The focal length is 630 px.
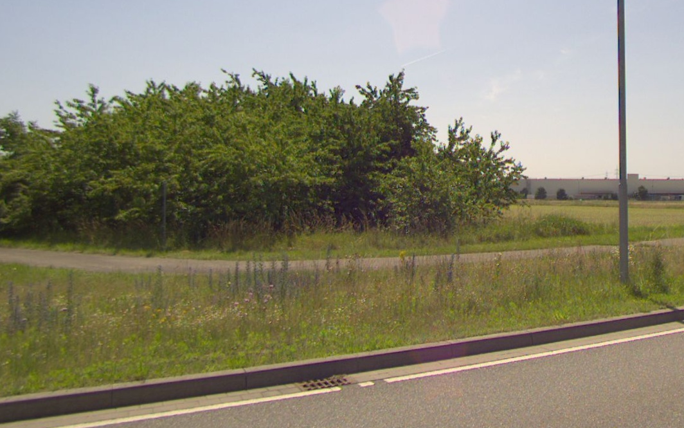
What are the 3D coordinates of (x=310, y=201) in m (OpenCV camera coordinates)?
(-1.14, -0.50, 25.50)

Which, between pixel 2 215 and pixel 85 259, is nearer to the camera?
pixel 85 259

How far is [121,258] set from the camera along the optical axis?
19.8 metres

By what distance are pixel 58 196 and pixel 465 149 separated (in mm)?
18573

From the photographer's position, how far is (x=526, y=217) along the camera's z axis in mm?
22643

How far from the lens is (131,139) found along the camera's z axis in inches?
1167

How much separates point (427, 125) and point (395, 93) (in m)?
2.51

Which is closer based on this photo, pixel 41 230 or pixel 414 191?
pixel 414 191

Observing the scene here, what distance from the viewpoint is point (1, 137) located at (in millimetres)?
37930

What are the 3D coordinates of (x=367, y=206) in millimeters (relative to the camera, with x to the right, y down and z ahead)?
(1055, -283, 25316)

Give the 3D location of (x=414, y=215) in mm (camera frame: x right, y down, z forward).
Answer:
(2537, 57, 22076)

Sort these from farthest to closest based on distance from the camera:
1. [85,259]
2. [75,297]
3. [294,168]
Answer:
[294,168], [85,259], [75,297]

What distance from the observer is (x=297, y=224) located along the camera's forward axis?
26032 millimetres

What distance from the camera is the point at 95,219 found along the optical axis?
30429 mm

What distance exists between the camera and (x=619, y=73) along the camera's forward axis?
926 centimetres

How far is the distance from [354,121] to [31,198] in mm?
15668

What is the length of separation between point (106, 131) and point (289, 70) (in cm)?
1181

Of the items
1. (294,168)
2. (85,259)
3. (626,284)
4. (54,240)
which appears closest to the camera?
(626,284)

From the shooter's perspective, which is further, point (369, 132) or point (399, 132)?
point (399, 132)

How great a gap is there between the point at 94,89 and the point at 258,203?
449 inches

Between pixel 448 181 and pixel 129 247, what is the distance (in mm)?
11833

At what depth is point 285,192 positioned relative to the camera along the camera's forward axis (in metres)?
24.0

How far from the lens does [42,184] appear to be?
31194 millimetres
